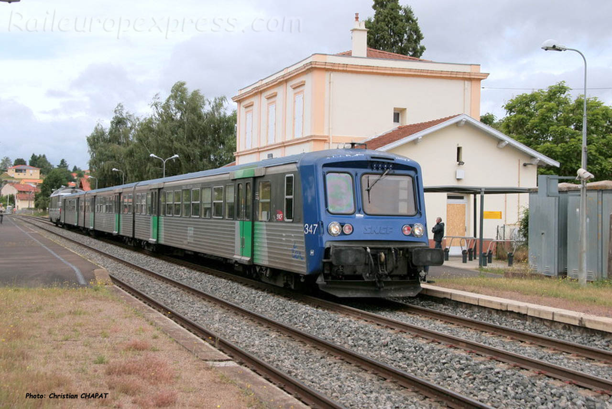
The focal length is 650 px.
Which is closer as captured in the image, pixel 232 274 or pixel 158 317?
pixel 158 317

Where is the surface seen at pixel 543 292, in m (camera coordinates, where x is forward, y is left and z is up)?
(12.98, -4.78, -1.77)

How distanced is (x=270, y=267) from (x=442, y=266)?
281 inches

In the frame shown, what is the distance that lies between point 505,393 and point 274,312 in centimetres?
581

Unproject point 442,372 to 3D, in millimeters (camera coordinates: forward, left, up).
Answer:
(7535, -1598, -1956)

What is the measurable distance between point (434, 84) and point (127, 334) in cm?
2568

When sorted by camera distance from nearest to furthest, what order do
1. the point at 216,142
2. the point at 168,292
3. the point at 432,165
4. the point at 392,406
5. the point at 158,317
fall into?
1. the point at 392,406
2. the point at 158,317
3. the point at 168,292
4. the point at 432,165
5. the point at 216,142

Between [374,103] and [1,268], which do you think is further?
[374,103]

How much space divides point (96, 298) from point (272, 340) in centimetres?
453

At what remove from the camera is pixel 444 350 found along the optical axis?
8516mm

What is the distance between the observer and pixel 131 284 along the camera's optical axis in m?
15.4

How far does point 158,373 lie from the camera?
6.63 m

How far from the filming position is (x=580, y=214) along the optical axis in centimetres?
1458

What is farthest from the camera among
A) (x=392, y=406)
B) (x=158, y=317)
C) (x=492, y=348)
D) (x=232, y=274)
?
(x=232, y=274)

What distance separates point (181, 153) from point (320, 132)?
2704 cm

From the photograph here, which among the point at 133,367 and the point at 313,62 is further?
the point at 313,62

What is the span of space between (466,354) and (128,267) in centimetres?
1352

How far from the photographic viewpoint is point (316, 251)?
11672 millimetres

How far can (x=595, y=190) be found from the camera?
1544 cm

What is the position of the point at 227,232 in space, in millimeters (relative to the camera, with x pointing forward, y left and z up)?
(16422, 1988, -699)

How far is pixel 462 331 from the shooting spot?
10047mm

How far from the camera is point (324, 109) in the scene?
97.7 feet

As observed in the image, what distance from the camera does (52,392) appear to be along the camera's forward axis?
5.71m
